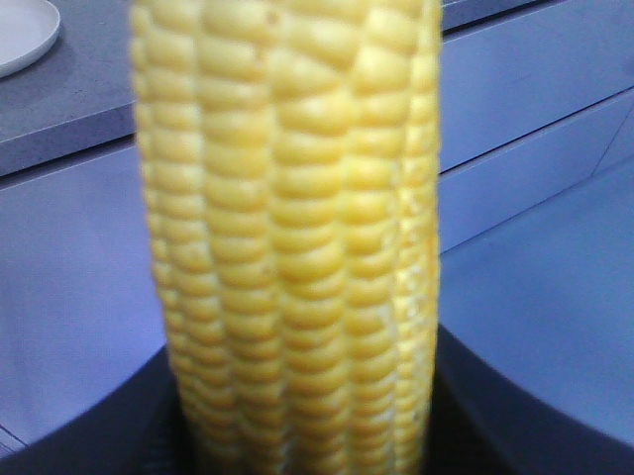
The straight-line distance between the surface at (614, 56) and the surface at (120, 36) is eighty-nine centimetres.
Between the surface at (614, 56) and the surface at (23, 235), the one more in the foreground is the surface at (23, 235).
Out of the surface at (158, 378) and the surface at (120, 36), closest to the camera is the surface at (158, 378).
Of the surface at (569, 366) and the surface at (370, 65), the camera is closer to the surface at (370, 65).
